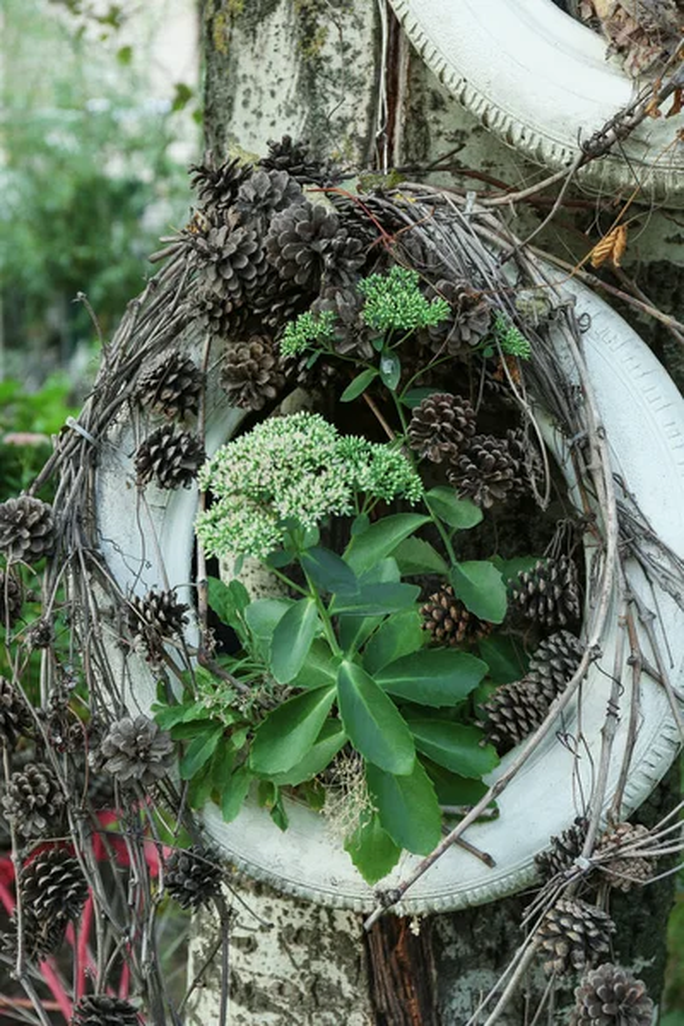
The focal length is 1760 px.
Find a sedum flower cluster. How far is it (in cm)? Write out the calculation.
Pixel: (293, 483)
Edges: (197, 518), (400, 454)
Size in the image = √((400 − 197)² + (518 − 454)²) = 213 px
Real size ≈ 14.8 cm
Depth = focal length × real size ÷ size in the image = 1760 × 14.8 ÷ 213 = 122.3 cm
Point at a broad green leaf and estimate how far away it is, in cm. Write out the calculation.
Pixel: (373, 720)
Edges: (341, 666), (404, 772)
Size in the image = √((404 − 341)² + (772 − 666)²) = 123 px
Real size ≈ 8.5 cm
Depth = focal length × real size ÷ size in the image = 1760 × 8.5 ÷ 123 = 121.6 cm
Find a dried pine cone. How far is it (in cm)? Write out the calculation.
Pixel: (573, 936)
Edges: (544, 965), (601, 910)
Size in the image = √((601 − 544)² + (965 − 910)²) = 79 px
Real size ≈ 5.5 cm
Depth = focal length × real size ÷ size in the image = 1760 × 5.5 ÷ 79 = 122.5 cm
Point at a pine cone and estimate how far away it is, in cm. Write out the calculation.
Pixel: (312, 245)
Edges: (269, 231), (363, 262)
Size in the image = √((363 − 269)² + (262 − 231)²) = 99 px
Real size ≈ 7.4 cm
Depth = focal length × real size ÷ size in the image = 1760 × 7.4 ÷ 99 = 131.6 cm
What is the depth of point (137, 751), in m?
1.298
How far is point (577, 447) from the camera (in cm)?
134.3
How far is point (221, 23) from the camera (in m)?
1.558
